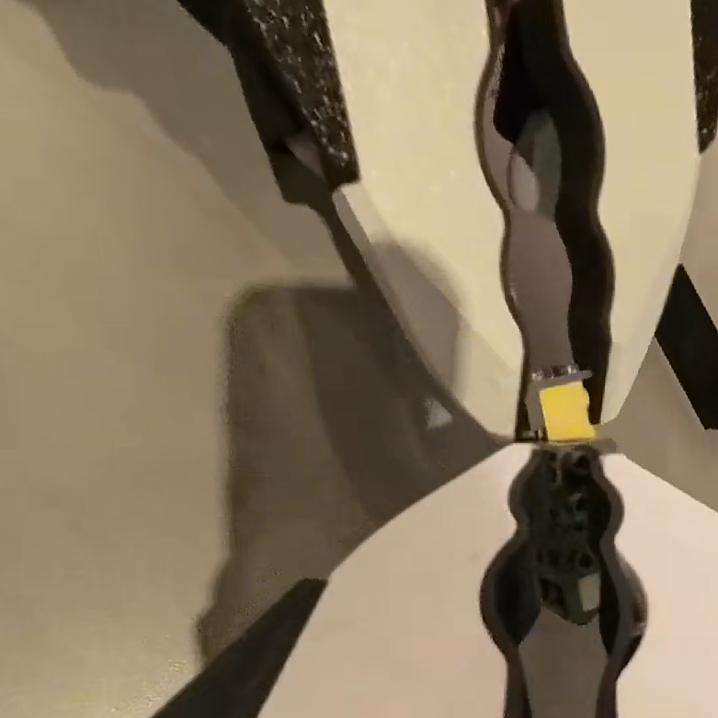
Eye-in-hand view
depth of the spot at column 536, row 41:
14.6 cm
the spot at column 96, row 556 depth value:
18.0 cm
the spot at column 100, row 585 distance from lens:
17.8 cm
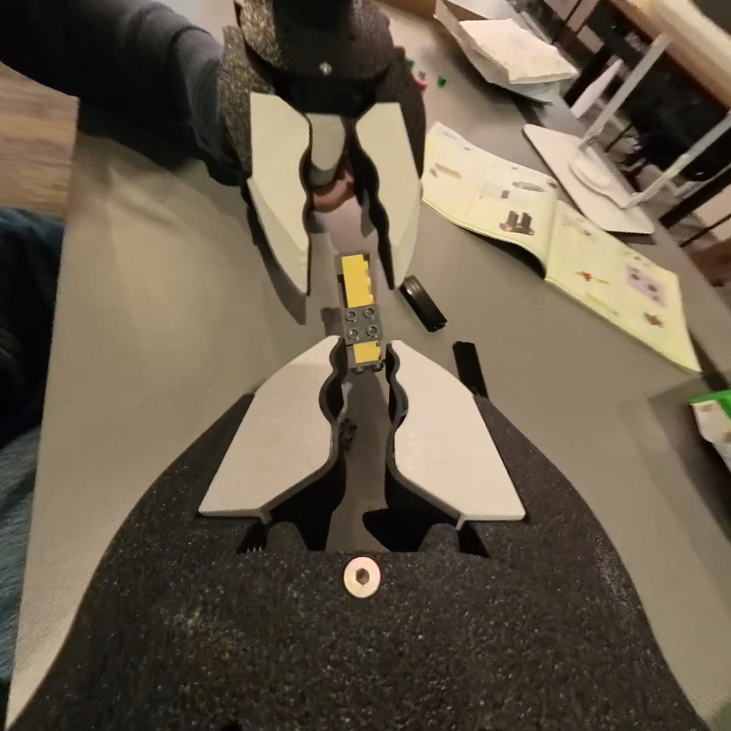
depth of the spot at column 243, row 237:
22.1 cm
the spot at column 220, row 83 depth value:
13.9 cm
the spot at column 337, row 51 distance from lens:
14.8 cm
